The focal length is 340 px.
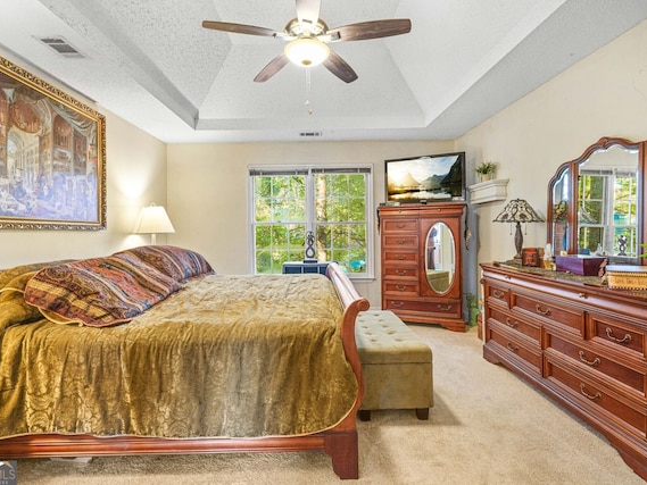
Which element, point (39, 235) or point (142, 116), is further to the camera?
point (142, 116)

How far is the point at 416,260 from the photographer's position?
4397 millimetres

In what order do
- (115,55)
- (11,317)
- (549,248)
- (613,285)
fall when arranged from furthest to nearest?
(549,248) → (115,55) → (613,285) → (11,317)

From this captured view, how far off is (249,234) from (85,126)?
8.03 ft

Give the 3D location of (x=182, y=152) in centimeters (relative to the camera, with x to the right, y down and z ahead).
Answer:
(-208, -132, 488)

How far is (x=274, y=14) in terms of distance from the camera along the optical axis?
326cm

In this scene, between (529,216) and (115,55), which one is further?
(529,216)

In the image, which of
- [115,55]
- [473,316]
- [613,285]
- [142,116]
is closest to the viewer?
[613,285]

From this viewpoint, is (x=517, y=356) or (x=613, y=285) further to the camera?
(x=517, y=356)

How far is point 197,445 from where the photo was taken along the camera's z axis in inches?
65.2

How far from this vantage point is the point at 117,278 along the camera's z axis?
6.97 feet

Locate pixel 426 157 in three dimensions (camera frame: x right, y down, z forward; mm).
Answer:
(1367, -1135, 4569)

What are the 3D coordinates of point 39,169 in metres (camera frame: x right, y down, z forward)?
(-2.20, -0.56, 2.52)

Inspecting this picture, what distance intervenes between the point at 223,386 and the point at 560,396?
2.18 m

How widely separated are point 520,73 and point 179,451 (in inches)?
149

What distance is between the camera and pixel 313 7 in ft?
6.60

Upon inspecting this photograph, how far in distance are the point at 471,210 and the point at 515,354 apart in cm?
233

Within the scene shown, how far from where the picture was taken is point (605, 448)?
6.56 ft

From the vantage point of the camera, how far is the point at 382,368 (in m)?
2.22

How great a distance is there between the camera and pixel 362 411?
2241 millimetres

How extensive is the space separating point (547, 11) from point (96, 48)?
310cm

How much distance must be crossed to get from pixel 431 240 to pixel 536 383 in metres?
2.10

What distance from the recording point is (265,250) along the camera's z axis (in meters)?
5.11
